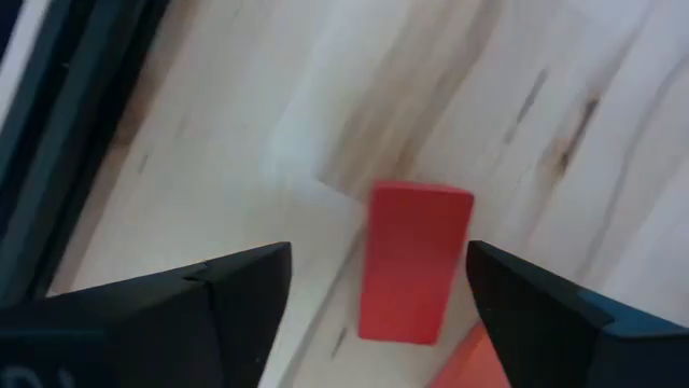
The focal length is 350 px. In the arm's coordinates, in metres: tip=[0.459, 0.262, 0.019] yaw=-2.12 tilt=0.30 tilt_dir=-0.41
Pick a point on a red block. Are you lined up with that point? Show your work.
Red block: pixel (420, 213)
Spot straight below the gripper: (380, 258)
Gap right in the image ≈ 0.011 m
Gap up in the image ≈ 0.015 m
Image right, in the arm's axes = (cos(yaw), sin(yaw)) = (cos(-2.12), sin(-2.12)) = (-0.522, -0.853)
Image up, in the arm's axes = (-sin(yaw), cos(yaw)) = (0.853, -0.522)
Move = gap right * image right + gap up * image up = 0.011 * (-0.522, -0.853) + 0.015 * (0.853, -0.522) = (0.007, -0.017) m
Target = tip + move = (0.459, 0.262) + (0.007, -0.017) = (0.466, 0.245) m
Length of the move = sqrt(0.007^2 + (-0.017)^2) = 0.018 m
Lined up (within 0.02 m)? 0.018 < 0.02, so yes
